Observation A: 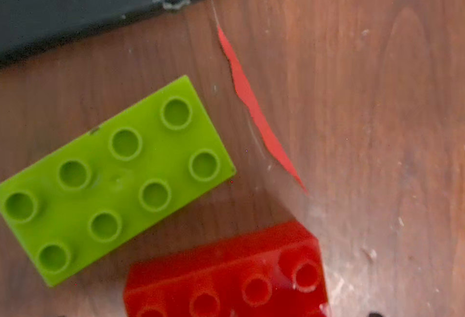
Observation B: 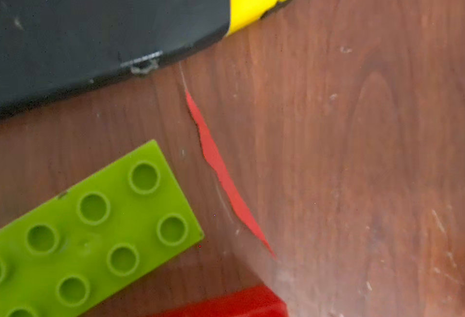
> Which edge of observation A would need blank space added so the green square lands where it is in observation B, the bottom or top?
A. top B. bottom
A
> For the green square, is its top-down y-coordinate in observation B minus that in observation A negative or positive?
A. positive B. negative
A
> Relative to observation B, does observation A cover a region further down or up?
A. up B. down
B
